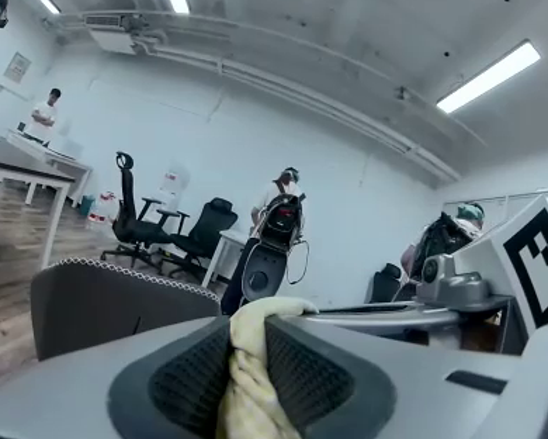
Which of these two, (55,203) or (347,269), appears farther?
(347,269)

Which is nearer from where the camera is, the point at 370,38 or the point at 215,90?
the point at 370,38

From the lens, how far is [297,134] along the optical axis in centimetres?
292.8

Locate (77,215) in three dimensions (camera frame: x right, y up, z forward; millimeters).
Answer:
(-2759, 39, 2272)

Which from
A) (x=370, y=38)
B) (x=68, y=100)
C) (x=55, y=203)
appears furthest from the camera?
(x=68, y=100)

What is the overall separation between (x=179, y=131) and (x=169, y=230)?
143.5cm

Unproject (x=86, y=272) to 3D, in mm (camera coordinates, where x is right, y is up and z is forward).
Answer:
(-275, -81, 239)

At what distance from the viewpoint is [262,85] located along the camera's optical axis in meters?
2.511

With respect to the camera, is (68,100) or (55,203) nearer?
(55,203)

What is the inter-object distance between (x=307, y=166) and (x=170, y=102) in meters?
2.272

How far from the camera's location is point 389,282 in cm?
280.1

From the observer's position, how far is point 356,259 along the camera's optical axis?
295.0 centimetres

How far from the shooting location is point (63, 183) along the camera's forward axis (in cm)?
91.8

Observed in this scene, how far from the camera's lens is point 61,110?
246.0 cm

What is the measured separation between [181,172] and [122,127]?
4.327ft

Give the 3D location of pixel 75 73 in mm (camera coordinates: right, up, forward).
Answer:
(-3687, 2822, 2495)

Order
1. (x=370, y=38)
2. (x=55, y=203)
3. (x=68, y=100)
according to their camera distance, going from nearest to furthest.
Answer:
(x=55, y=203), (x=370, y=38), (x=68, y=100)

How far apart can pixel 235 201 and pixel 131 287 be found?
8.371ft

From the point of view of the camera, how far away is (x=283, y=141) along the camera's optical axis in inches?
114.19

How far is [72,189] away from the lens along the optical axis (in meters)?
2.487

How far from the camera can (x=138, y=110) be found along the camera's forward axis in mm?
2666

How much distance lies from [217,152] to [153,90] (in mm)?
1552

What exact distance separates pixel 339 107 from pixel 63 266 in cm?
292.5
